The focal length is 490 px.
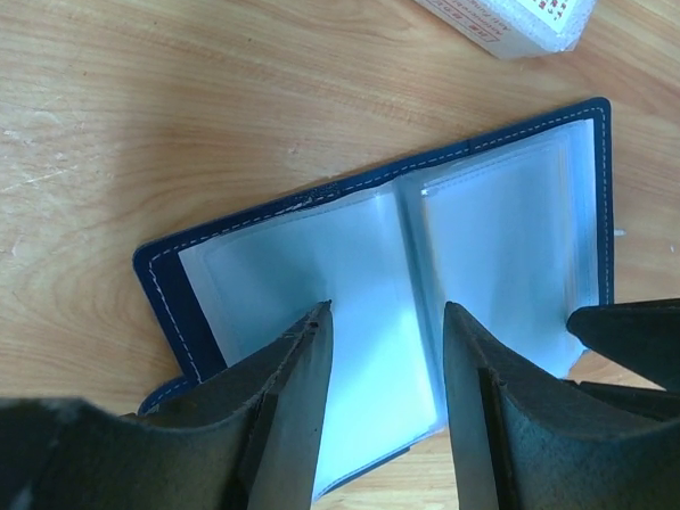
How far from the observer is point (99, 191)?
0.126m

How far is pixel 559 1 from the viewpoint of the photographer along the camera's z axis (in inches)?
4.66

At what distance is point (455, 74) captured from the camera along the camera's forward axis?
0.482 ft

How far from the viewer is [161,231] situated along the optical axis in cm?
13.4

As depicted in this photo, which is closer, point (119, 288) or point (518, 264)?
point (119, 288)

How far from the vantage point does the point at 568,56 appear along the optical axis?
0.518 feet

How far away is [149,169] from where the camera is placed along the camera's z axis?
12.8 centimetres

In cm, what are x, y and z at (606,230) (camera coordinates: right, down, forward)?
(10.2, -0.9, 17.8)

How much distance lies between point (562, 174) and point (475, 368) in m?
0.098

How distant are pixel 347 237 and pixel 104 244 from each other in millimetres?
64

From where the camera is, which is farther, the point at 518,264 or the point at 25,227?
the point at 518,264

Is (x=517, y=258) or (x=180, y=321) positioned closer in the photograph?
(x=180, y=321)

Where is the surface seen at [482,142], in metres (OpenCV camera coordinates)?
(0.046, -0.036, 0.155)

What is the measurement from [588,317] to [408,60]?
0.107 metres

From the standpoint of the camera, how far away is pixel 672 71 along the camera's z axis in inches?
6.90

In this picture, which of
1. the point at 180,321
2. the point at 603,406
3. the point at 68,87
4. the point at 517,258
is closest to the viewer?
the point at 603,406

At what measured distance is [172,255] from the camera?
0.135 meters

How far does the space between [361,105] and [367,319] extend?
66 mm

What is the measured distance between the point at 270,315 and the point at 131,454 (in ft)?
0.350

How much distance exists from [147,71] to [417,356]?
11.6 centimetres

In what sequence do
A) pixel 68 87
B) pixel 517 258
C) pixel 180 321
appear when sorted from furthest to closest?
pixel 517 258, pixel 180 321, pixel 68 87

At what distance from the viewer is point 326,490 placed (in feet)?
0.576

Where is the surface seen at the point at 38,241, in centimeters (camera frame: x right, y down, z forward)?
(-7.2, -0.3, 12.5)
